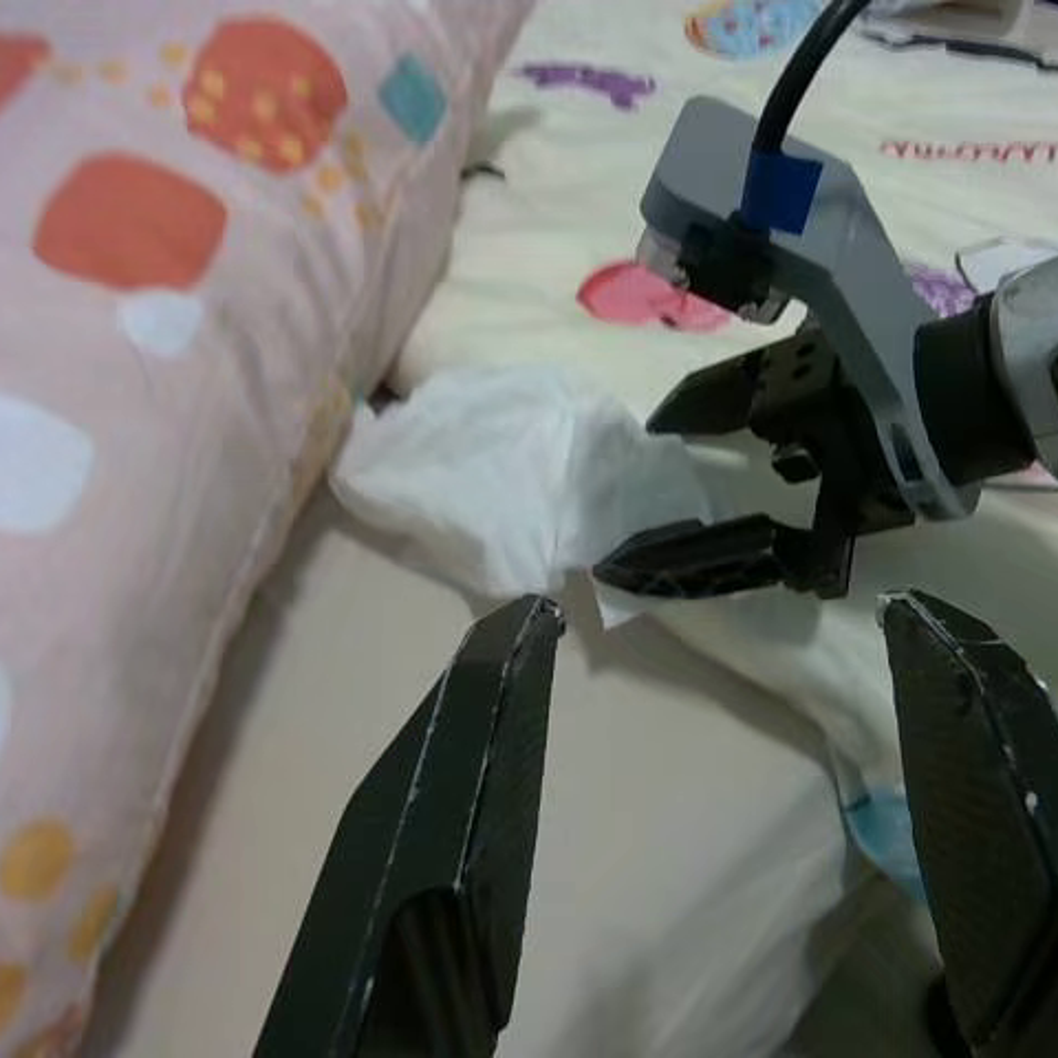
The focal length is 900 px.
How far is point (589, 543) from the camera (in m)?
0.311
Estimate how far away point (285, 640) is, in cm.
33.2
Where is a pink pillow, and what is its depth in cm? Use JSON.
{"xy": [197, 203], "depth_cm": 29.1}
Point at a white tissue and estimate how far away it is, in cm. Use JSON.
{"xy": [516, 472], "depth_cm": 32.7}
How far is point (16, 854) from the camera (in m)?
0.195
